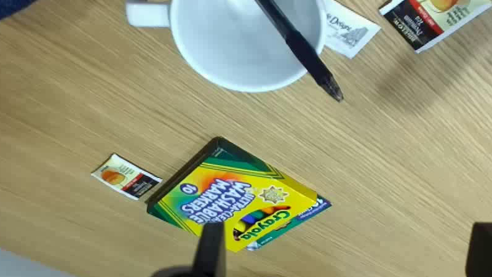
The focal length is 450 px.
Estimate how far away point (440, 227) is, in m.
0.582
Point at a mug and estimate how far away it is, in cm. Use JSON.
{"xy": [226, 34], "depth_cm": 32.4}
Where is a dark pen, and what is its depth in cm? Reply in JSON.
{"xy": [287, 34], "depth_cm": 28.7}
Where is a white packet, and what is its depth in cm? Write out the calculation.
Position in the image: (349, 26)
Opposite edges: (329, 49), (352, 10)
Span in the image = sqrt((352 - 329)^2 + (49 - 10)^2) = 45 px
Physical span: about 3.6 cm
Distance = focal length * physical span / span in the image = 450 * 3.6 / 45 = 36.0 cm
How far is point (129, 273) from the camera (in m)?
0.739
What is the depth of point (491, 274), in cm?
14.4
